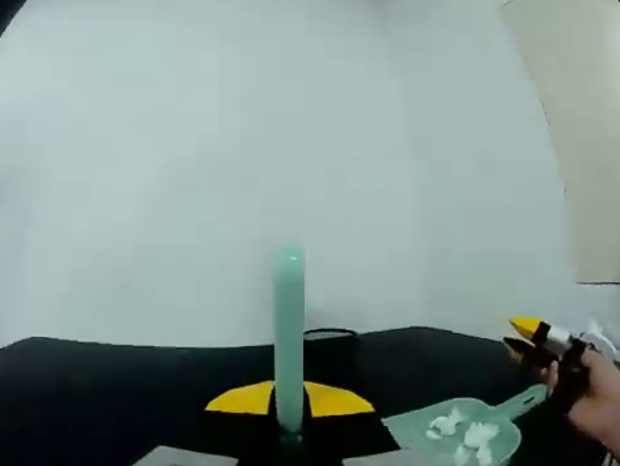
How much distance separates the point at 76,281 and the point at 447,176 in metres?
1.090

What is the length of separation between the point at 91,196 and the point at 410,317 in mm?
1012

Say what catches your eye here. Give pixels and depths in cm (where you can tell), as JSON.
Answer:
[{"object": "black tabletop", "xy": [57, 392]}, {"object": "black cable", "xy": [329, 330]}, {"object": "mint-green dustpan", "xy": [462, 432], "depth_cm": 22.1}, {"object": "mint-green broom handle", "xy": [289, 325], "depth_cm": 8.5}, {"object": "white wall", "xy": [229, 152], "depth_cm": 69.4}]

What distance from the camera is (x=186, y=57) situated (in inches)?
25.90

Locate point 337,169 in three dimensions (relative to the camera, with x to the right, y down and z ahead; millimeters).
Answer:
(80, -183, 798)

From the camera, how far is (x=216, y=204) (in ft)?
2.210

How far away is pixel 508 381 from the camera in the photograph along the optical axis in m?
0.328

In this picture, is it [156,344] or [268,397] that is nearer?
[268,397]

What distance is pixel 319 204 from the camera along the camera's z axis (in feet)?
2.533

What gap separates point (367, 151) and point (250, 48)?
0.494 meters

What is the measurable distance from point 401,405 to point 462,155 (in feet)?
2.275

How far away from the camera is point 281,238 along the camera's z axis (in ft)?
2.385

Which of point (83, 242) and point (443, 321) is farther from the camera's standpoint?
point (443, 321)

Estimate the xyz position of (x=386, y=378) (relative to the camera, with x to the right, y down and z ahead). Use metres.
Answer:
(0.136, 0.248, 0.428)

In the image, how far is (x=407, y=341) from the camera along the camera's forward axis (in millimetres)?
662

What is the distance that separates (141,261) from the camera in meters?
0.598

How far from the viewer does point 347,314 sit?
781 millimetres

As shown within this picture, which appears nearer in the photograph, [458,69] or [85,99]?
[85,99]
